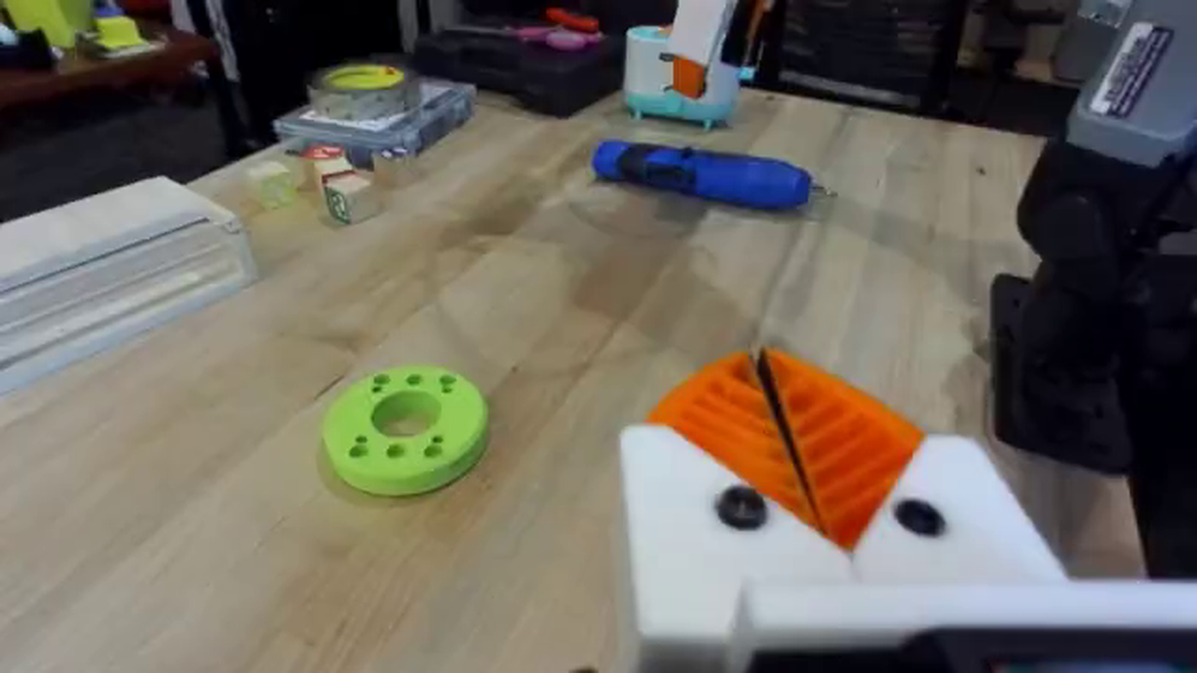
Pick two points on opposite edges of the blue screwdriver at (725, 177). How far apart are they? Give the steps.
Real span ≈ 23.1 cm
Edges: (594, 159), (825, 192)
Span in pixels = sqrt((825 - 594)^2 + (192 - 159)^2) = 233 px
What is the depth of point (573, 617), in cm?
30.5
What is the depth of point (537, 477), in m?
0.369
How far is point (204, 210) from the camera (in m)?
0.486
